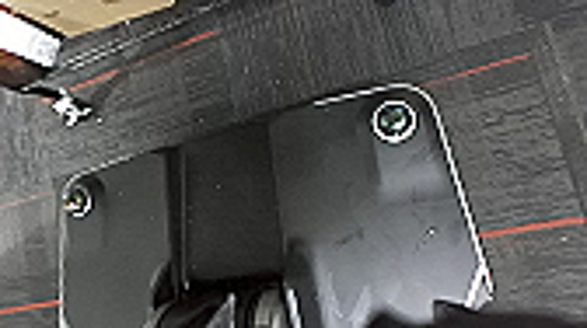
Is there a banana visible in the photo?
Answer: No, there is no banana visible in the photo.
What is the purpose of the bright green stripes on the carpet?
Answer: The stripes are red, not green.
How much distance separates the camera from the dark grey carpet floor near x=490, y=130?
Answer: 612 mm
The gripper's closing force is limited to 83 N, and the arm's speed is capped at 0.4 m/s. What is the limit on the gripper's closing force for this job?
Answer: The gripper's closing force is limited to 83 N.
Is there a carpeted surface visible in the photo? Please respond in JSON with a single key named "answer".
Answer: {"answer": "yes"}
